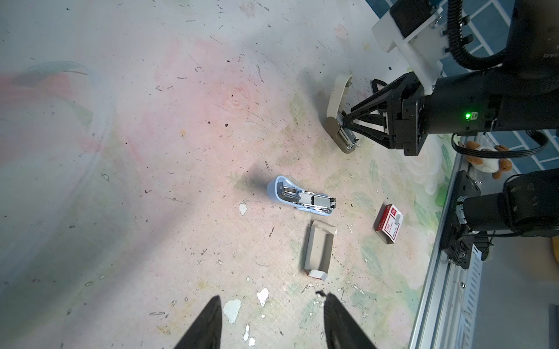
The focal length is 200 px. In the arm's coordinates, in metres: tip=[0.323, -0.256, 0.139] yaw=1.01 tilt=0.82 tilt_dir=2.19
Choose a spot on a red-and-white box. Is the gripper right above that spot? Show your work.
Red-and-white box: at (393, 217)
Going straight down, the gripper lands at: (223, 275)
Gap right in the image ≈ 0.257 m
Gap up in the image ≈ 0.068 m
Image right, in the arm's axes = (cos(yaw), sin(yaw)) = (cos(1.01), sin(1.01)) = (0.532, 0.847)
Image up, in the arm's axes = (-sin(yaw), cos(yaw)) = (-0.847, 0.532)
Move = gap right × image right + gap up × image up = 0.257 × (0.532, 0.847) + 0.068 × (-0.847, 0.532) = (0.079, 0.254) m
New position = tip + move = (0.323, -0.256) + (0.079, 0.254) = (0.402, -0.002) m
Distance to move = √(0.079² + 0.254²) = 0.266 m
Lined up (within 0.02 m)? 0.266 ≥ 0.02, so no
